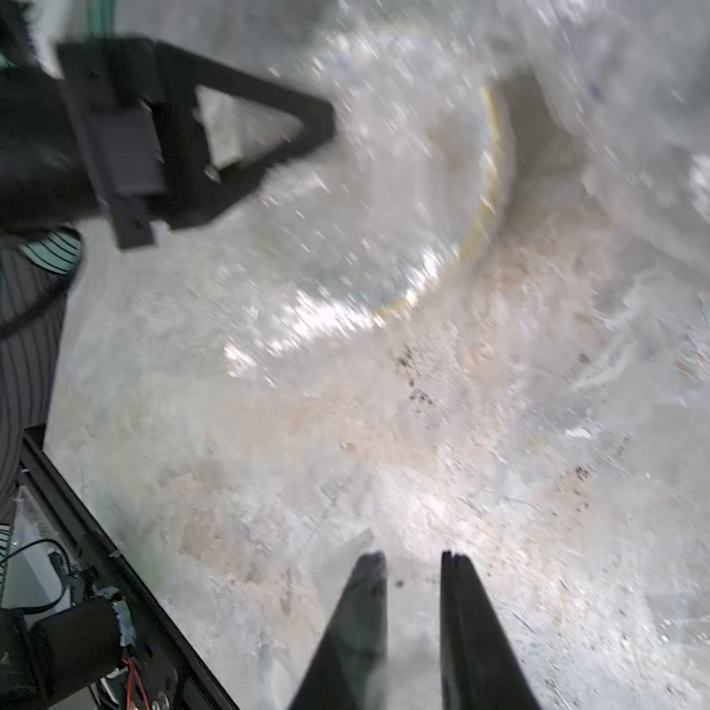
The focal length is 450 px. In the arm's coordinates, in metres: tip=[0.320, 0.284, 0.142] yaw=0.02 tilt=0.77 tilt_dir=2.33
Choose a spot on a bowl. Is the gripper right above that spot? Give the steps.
Bowl: at (486, 203)
Going straight down, the gripper lands at: (566, 461)
Error right in the picture ≈ -0.012 m
Error up in the picture ≈ 0.100 m
Picture right, in the arm's axes = (cos(yaw), sin(yaw)) = (cos(0.02), sin(0.02)) = (1.000, 0.020)
Picture up, in the arm's axes = (-sin(yaw), cos(yaw)) = (-0.020, 1.000)
Move = error right × picture right + error up × picture up = -0.012 × (1.000, 0.020) + 0.100 × (-0.020, 1.000) = (-0.014, 0.100) m
New position = tip + move = (0.320, 0.284) + (-0.014, 0.100) = (0.306, 0.384) m
Distance to move = √((-0.014)² + 0.100²) = 0.101 m
Lined up (within 0.02 m)? 0.101 ≥ 0.02, so no
